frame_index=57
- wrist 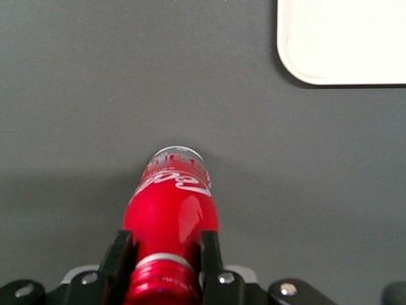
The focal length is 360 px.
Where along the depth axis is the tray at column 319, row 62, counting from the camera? Approx. 29.5 centimetres
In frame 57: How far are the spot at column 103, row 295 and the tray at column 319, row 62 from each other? Approx. 25.4 centimetres
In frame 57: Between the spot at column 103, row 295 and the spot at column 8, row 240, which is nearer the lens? The spot at column 103, row 295
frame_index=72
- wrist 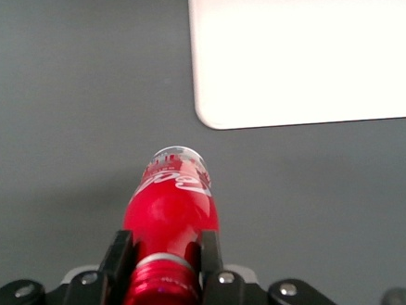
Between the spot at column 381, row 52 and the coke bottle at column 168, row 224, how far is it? Approx. 47.9 centimetres
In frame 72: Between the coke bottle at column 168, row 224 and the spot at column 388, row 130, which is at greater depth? The spot at column 388, row 130
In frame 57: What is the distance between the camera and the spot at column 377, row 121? Approx. 30.7 centimetres
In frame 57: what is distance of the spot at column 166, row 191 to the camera Approx. 18.1 centimetres
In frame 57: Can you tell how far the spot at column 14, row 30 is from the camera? Approx. 27.6 centimetres
